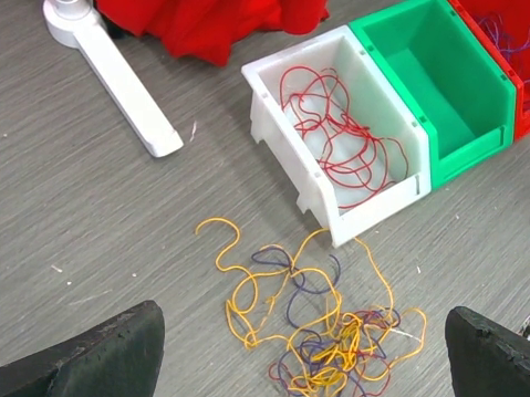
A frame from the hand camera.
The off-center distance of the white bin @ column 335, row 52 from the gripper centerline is 3 cm right.
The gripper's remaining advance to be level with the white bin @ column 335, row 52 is 38 cm.
